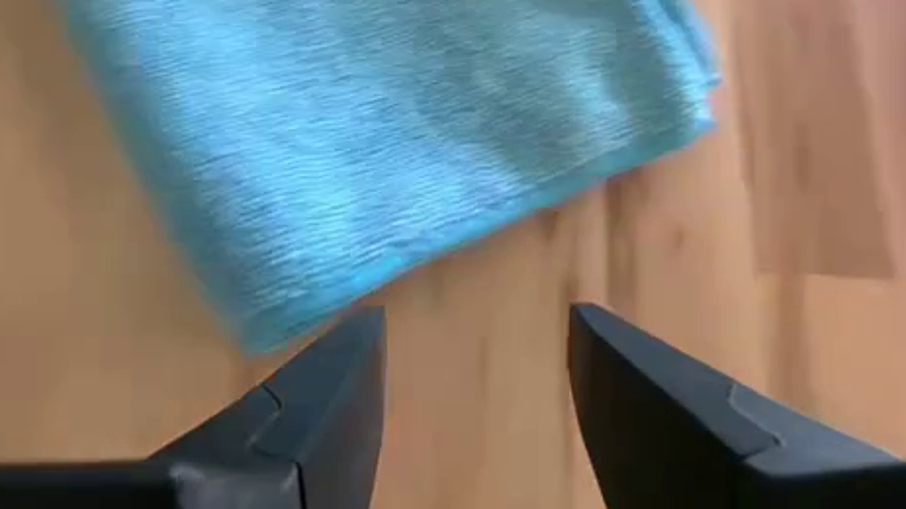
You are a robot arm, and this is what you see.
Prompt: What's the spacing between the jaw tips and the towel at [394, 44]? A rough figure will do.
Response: 10 centimetres.

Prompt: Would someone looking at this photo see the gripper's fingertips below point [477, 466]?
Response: No.

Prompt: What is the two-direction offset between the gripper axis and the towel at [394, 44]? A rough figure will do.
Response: 2 centimetres to the left and 4 centimetres up.

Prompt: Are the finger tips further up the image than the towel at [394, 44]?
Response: No.

